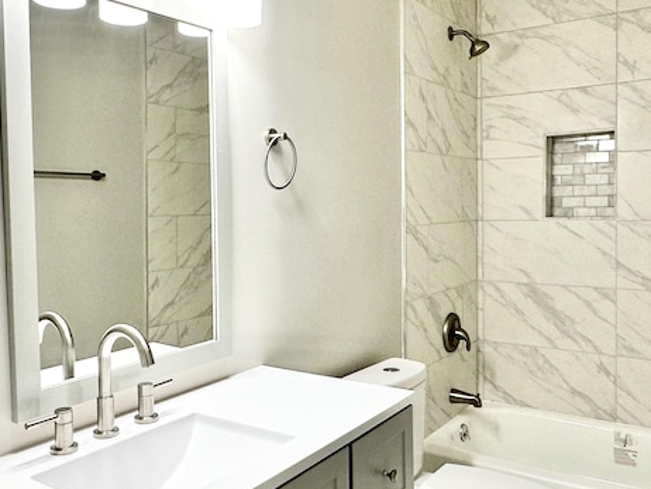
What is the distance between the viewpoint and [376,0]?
7.73ft

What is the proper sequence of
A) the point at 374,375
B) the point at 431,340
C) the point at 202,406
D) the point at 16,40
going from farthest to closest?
the point at 431,340 > the point at 374,375 > the point at 202,406 > the point at 16,40

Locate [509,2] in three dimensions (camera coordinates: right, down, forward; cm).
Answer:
(89, -118, 311)

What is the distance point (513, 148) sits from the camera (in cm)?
313

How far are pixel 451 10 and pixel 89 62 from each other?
2.03m

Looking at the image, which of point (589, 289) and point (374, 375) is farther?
point (589, 289)

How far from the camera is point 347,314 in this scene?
7.17 feet

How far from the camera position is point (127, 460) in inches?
48.2

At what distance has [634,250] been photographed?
2.84 meters

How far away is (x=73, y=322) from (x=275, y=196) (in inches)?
28.9

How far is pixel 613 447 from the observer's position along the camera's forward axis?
2.78 meters

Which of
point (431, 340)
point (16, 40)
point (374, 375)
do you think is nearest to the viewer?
point (16, 40)

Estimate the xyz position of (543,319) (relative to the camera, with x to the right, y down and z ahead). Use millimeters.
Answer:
(1058, 364, 3076)

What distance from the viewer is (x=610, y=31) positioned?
2.87 m

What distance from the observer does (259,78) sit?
178cm

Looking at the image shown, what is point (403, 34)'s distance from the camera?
2.51 metres

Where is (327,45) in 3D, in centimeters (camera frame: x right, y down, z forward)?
(1, -65, 207)

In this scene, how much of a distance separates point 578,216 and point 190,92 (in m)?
2.14

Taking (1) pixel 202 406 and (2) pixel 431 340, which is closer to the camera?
(1) pixel 202 406

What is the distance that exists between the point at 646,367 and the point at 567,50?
4.89 ft

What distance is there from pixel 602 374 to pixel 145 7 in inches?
99.4

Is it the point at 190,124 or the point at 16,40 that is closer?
the point at 16,40

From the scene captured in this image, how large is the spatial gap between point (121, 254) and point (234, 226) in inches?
14.6
